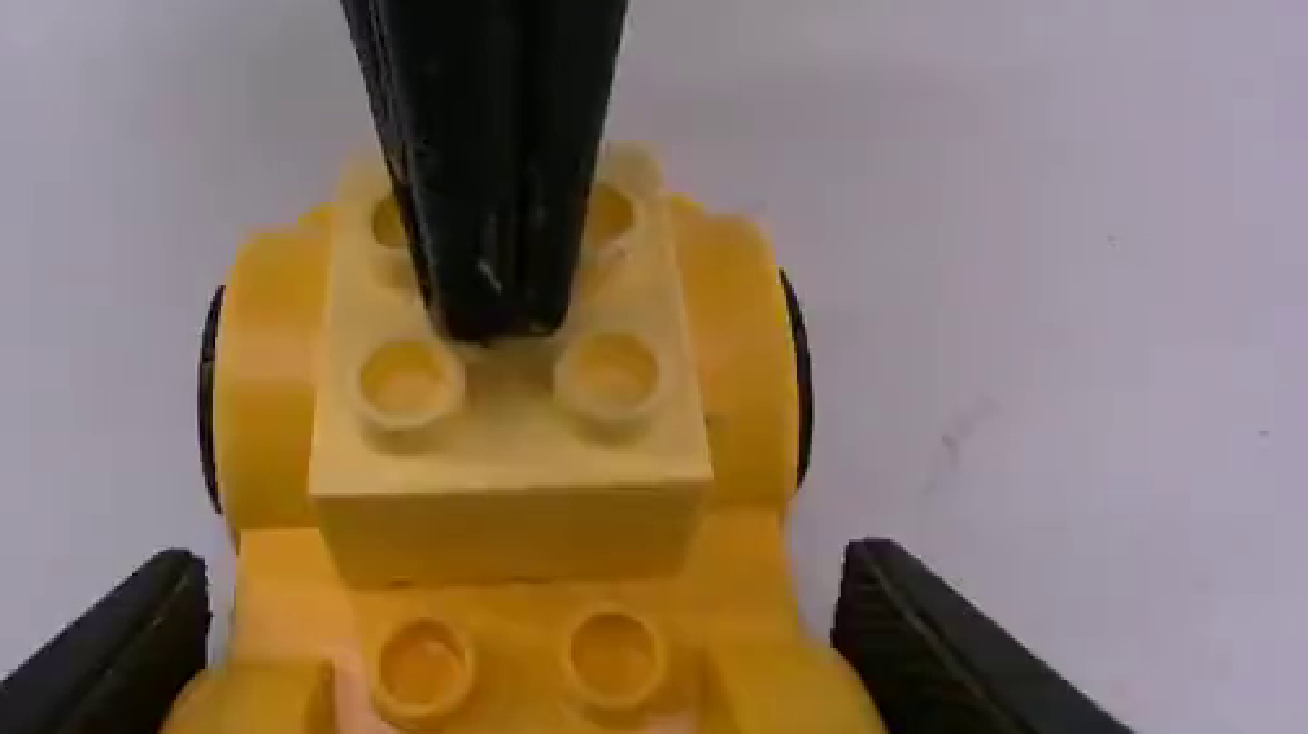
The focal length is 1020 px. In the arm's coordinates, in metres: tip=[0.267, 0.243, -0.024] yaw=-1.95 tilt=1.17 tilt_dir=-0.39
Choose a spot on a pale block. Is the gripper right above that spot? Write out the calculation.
Pale block: pixel (512, 455)
Where the gripper would land: (537, 607)
Gap right in the picture ≈ -0.002 m
Gap up in the picture ≈ 0.002 m
Picture right, in the arm's axes = (cos(yaw), sin(yaw)) = (cos(-1.95), sin(-1.95)) = (-0.370, -0.929)
Picture up, in the arm's axes = (-sin(yaw), cos(yaw)) = (0.929, -0.370)
Move = gap right × picture right + gap up × picture up = -0.002 × (-0.370, -0.929) + 0.002 × (0.929, -0.370) = (0.003, 0.001) m
Goal = tip + move = (0.267, 0.243) + (0.003, 0.001) = (0.270, 0.244) m
Length of the move = √(0.003² + 0.001²) = 0.003 m
Lined up (within 0.02 m)? 0.003 < 0.02, so yes
